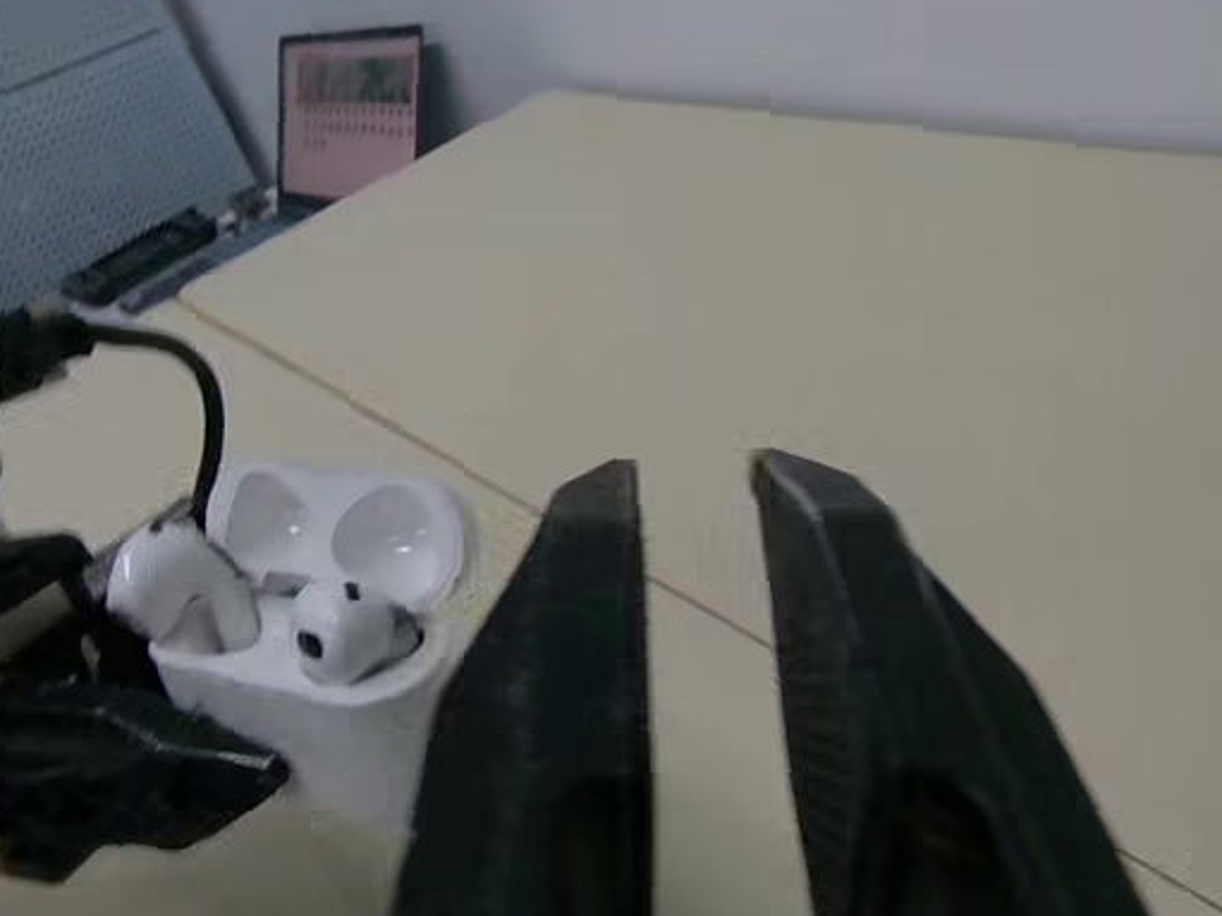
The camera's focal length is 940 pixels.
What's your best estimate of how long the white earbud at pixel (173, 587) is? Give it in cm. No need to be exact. 3
